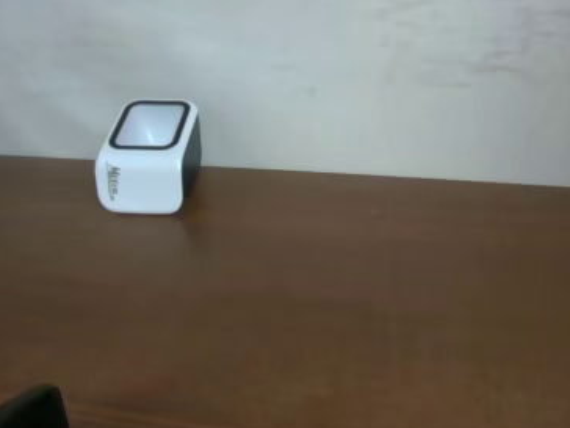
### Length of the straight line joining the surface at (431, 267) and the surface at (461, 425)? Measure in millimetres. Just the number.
168

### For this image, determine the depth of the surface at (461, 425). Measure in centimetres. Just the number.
28.8

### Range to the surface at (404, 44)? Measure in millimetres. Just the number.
532

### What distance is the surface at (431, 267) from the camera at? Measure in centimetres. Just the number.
43.4

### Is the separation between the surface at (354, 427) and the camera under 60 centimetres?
yes

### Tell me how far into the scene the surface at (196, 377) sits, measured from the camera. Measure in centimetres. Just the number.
33.0

